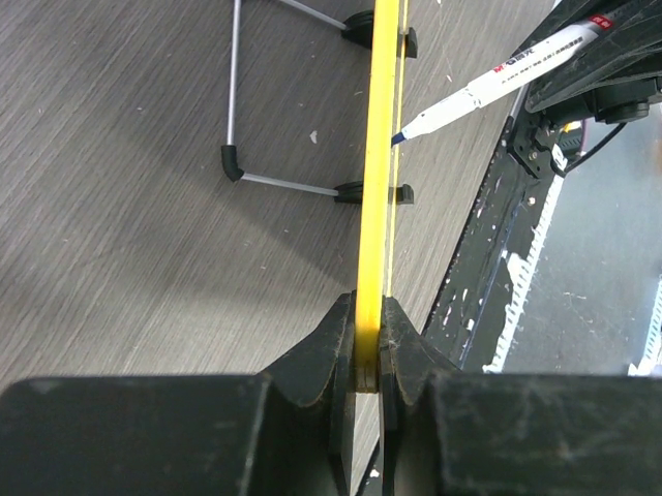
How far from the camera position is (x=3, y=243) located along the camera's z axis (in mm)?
268

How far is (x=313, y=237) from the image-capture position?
0.37 meters

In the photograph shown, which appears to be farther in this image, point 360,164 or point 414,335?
point 360,164

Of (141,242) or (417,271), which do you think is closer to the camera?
(141,242)

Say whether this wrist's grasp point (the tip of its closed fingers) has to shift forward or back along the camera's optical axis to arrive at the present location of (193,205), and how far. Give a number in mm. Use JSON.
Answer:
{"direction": "forward", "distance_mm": 175}

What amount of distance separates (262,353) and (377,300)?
0.25 m

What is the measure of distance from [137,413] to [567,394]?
0.106 ft

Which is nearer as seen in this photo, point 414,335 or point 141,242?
point 414,335

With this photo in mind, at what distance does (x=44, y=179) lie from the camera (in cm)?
27.9

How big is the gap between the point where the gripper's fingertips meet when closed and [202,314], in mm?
204

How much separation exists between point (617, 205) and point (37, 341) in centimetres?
72.3

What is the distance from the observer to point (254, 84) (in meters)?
0.35

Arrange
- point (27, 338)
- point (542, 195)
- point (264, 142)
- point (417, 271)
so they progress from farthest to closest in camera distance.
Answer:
point (542, 195) > point (417, 271) > point (264, 142) > point (27, 338)

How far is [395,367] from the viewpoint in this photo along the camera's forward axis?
3.29 inches

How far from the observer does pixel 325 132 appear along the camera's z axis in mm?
381

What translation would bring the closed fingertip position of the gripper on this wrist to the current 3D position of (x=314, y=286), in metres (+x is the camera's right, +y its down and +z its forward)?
(-0.024, 0.013, 0.223)

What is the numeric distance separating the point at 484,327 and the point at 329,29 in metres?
0.34

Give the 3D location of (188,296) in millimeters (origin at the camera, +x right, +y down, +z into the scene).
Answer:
(-98, 33, 320)

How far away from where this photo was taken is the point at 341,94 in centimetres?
39.1

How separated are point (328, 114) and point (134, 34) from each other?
0.495ft

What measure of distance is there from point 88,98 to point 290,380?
0.923 feet

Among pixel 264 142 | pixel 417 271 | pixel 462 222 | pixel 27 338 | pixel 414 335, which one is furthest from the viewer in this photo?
pixel 462 222

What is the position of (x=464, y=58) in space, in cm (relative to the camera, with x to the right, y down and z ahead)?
(14.7, -20.7, 47.6)

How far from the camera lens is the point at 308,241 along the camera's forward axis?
370 mm

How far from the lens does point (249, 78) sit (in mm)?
347

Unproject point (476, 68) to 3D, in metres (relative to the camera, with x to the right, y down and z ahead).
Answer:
(0.162, -0.200, 0.485)

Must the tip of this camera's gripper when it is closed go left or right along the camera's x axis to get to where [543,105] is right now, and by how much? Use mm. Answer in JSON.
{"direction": "right", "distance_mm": 75}
